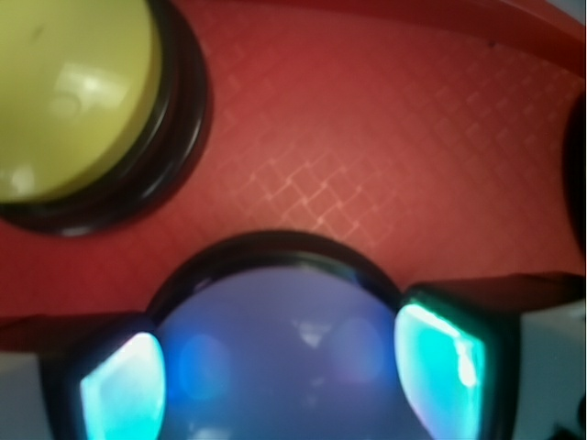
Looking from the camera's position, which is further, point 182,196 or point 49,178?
point 182,196

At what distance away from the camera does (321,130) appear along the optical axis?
9.7 cm

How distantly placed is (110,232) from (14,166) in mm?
34

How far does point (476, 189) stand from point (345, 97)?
0.056 meters

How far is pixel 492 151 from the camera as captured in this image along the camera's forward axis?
0.337 feet

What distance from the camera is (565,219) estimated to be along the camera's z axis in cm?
10.6

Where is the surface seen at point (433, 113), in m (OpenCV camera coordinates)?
(0.053, -0.038, 0.101)

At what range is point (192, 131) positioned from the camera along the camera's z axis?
8.9cm

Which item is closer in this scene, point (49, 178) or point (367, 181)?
point (49, 178)

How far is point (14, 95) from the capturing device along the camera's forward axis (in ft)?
0.204

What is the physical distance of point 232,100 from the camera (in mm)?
95

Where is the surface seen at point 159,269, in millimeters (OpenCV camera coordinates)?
(-38, 14, 95)

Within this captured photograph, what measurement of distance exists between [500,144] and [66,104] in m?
0.133

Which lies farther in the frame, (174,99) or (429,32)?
(429,32)

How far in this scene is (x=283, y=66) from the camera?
0.096 meters

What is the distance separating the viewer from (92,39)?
6.4cm
